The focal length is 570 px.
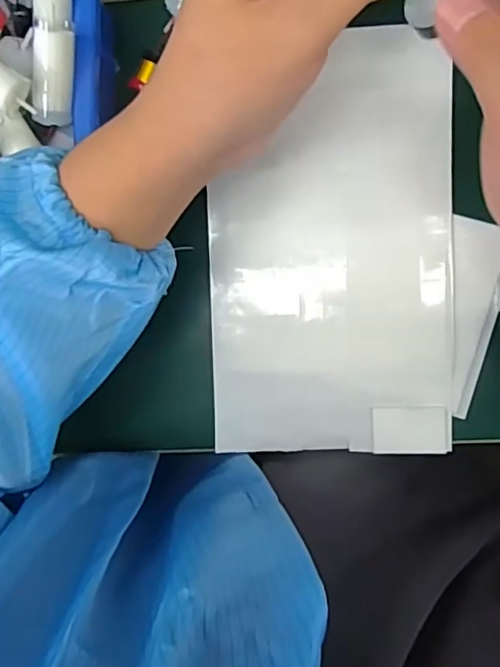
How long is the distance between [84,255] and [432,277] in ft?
0.680

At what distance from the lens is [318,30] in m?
0.208

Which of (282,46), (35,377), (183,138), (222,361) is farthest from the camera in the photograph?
(222,361)

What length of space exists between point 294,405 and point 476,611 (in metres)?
0.150

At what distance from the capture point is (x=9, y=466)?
0.965 ft

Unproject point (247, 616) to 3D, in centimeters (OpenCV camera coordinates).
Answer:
(0.0, 11.1, 23.8)

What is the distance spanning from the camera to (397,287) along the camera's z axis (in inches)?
13.64

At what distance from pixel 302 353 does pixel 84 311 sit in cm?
14.7

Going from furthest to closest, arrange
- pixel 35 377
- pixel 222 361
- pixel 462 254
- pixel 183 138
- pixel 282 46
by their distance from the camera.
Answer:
1. pixel 222 361
2. pixel 462 254
3. pixel 35 377
4. pixel 183 138
5. pixel 282 46

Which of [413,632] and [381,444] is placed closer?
[413,632]

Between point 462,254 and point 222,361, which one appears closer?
point 462,254

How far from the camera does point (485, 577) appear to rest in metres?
0.302

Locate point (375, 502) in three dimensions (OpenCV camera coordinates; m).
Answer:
(0.075, 0.100, 0.349)

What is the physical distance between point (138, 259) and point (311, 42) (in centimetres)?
12.0

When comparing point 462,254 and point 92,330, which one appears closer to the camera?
point 92,330

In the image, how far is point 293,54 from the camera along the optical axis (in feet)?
0.684

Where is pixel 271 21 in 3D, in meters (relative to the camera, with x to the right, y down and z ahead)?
(0.008, -0.116, 0.202)

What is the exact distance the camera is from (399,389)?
1.172ft

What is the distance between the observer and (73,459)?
0.362 meters

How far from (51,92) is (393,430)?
0.913ft

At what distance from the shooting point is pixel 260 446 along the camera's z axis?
1.239ft

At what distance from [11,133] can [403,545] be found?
297mm

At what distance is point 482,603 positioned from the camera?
280mm
